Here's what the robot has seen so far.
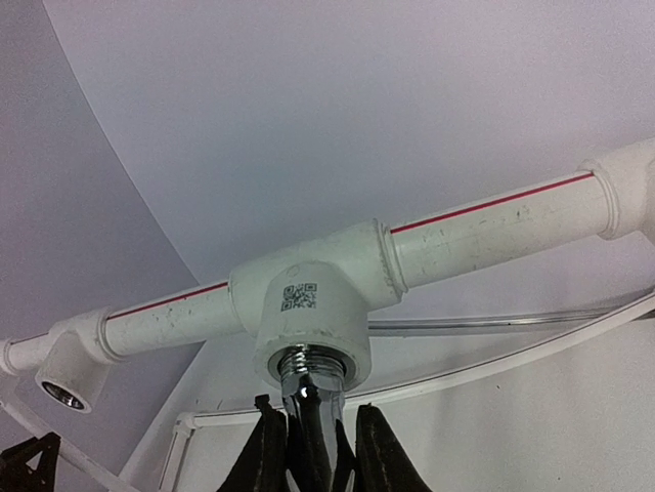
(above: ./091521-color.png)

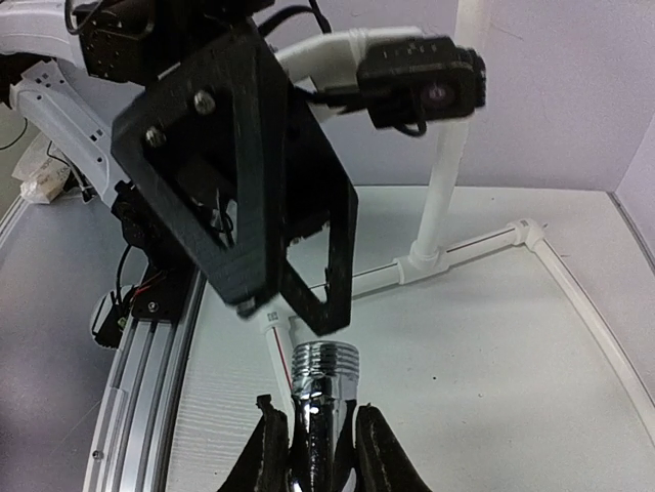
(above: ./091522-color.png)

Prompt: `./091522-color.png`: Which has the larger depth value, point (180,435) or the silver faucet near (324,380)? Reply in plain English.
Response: Point (180,435) is further away.

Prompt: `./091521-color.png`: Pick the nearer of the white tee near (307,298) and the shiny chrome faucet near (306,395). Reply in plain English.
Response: The shiny chrome faucet is nearer the lens.

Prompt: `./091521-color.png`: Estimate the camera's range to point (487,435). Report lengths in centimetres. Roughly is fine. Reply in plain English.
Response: Maybe 38 cm.

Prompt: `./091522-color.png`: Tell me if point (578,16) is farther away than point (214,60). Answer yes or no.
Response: yes

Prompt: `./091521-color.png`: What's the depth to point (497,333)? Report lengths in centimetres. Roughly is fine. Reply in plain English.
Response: Estimated at 51 cm.

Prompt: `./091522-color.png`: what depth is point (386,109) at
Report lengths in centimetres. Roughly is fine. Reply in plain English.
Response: I'd say 15 cm.

